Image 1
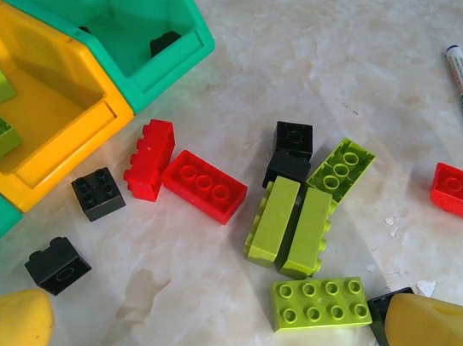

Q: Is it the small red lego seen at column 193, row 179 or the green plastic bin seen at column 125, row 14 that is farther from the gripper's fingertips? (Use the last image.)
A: green plastic bin
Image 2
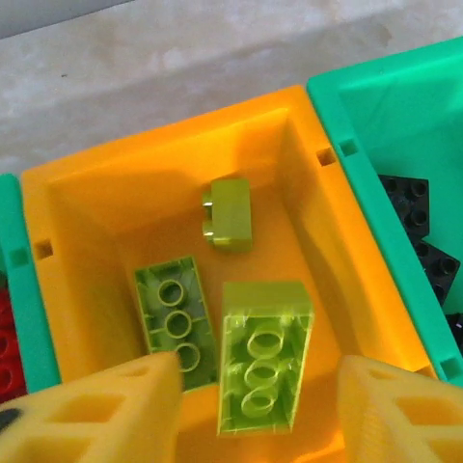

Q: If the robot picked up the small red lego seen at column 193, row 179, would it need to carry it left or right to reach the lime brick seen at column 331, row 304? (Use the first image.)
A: right
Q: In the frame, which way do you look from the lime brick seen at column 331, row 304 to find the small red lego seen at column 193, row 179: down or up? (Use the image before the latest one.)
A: up
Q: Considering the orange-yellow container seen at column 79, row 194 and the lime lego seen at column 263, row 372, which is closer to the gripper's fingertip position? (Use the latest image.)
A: lime lego
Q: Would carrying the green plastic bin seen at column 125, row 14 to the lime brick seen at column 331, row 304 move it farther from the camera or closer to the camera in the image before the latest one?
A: closer
